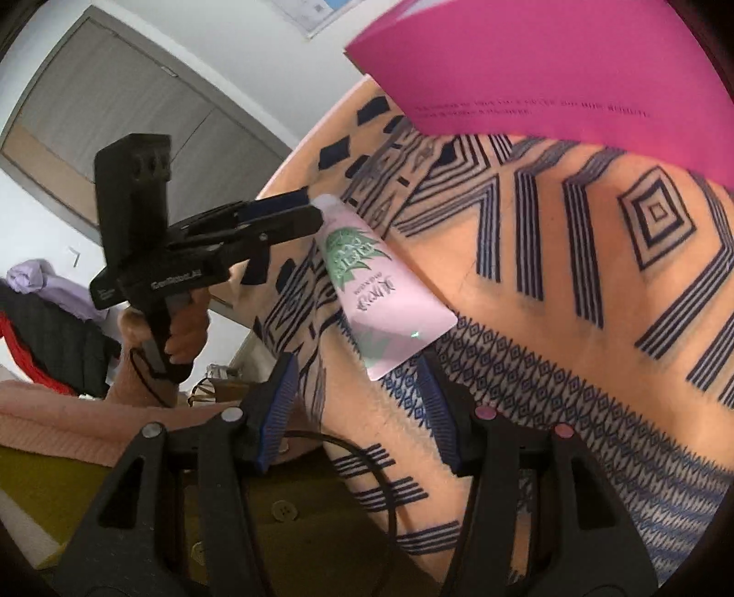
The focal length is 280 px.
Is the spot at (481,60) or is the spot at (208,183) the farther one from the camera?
the spot at (208,183)

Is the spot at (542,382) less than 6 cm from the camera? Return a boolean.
false

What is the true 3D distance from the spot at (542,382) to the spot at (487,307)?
~4.5 cm

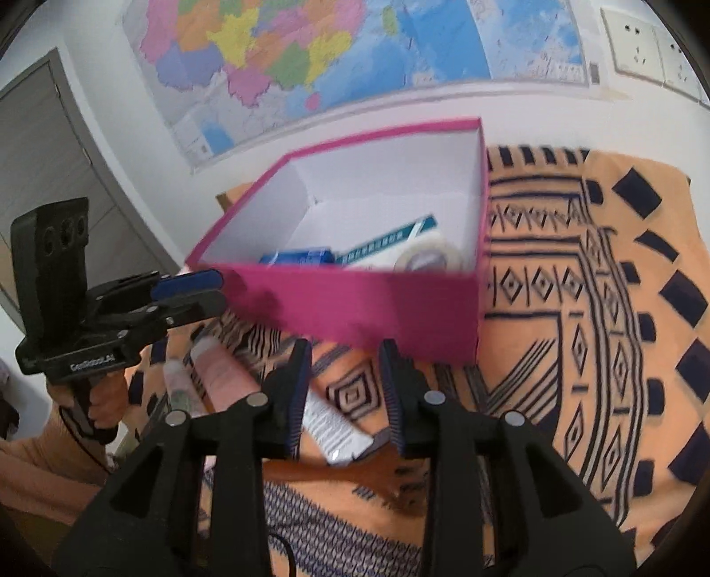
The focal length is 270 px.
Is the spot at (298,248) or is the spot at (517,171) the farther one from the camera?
the spot at (298,248)

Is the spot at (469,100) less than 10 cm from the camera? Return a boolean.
false

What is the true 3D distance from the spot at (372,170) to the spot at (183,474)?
~37.8 cm

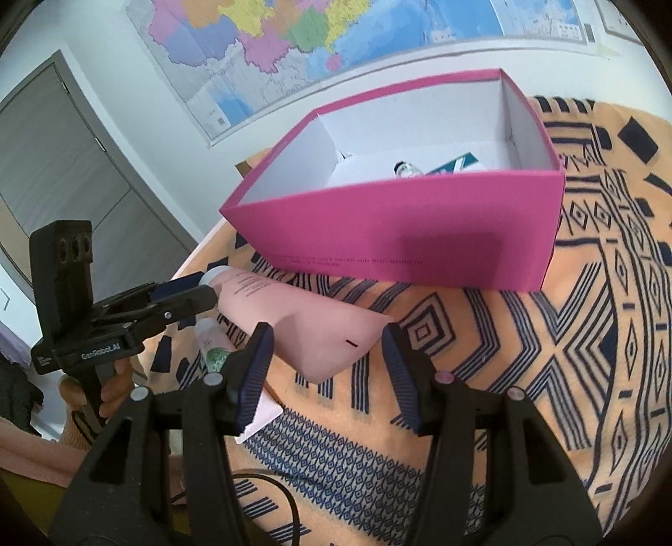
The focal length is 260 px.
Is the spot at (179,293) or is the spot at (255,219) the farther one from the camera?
the spot at (255,219)

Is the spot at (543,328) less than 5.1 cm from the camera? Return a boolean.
false

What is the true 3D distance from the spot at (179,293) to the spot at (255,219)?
~10.2 cm

